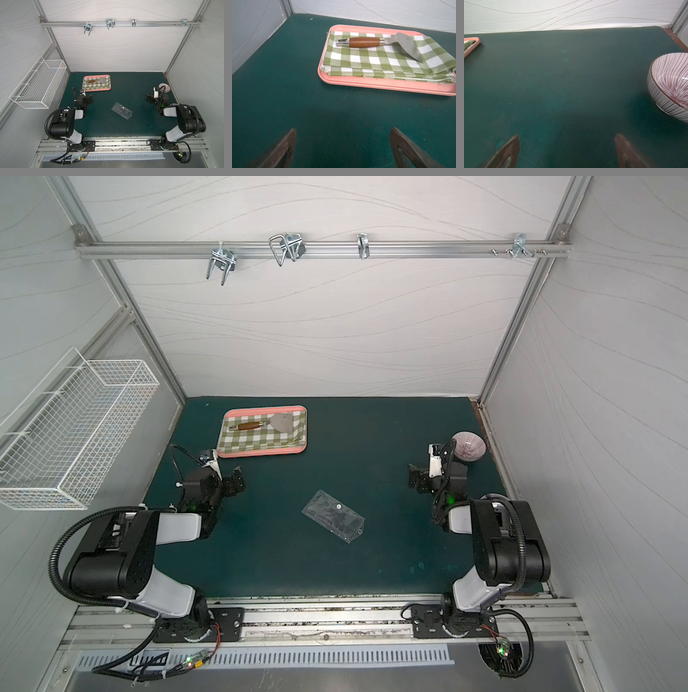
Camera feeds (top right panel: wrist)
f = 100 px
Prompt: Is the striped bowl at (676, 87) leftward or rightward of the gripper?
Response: Right, I think.

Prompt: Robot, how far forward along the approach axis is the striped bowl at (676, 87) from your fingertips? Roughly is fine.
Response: Around 9 cm forward.

